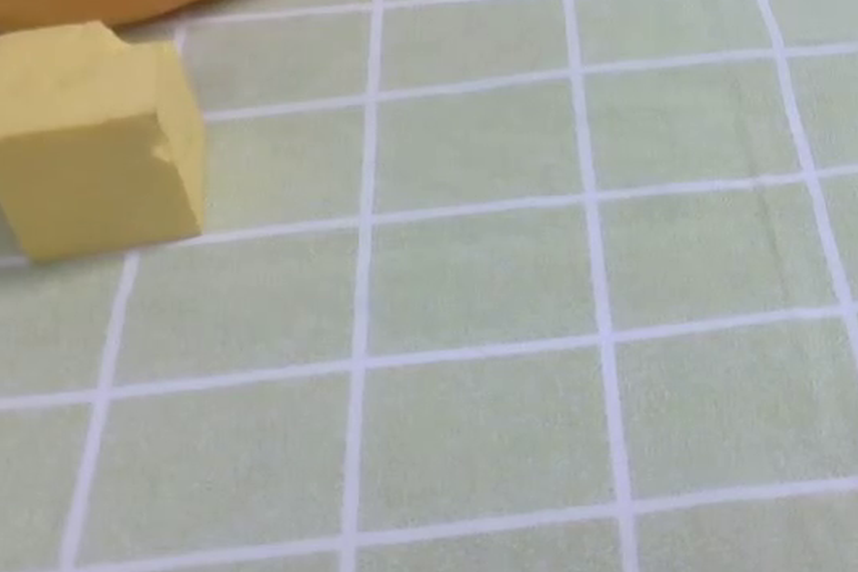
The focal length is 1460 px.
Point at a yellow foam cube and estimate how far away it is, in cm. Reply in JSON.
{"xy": [89, 130], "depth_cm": 28.9}
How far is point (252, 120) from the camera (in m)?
0.341
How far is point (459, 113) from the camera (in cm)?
33.9
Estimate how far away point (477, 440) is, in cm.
27.1
